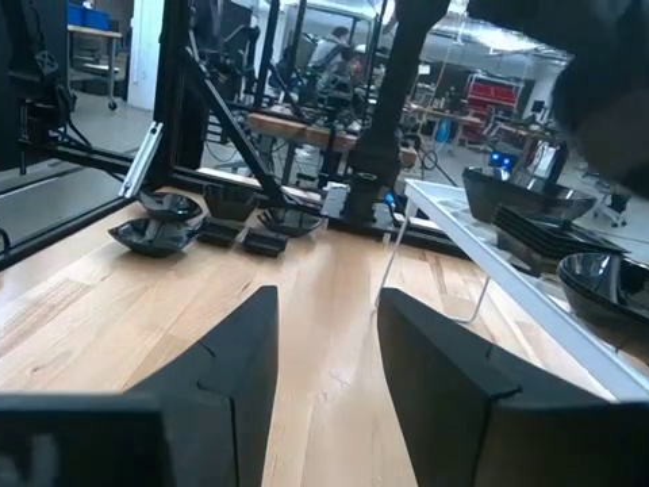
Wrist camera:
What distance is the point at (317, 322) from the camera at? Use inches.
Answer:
18.4
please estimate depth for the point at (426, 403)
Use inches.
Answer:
3.1
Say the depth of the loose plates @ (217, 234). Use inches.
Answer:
23.6
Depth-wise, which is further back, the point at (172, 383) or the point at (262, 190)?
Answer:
point at (262, 190)
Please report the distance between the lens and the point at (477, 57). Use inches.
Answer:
138.3
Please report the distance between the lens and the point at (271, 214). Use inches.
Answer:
28.1
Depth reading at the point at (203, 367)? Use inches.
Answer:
2.6
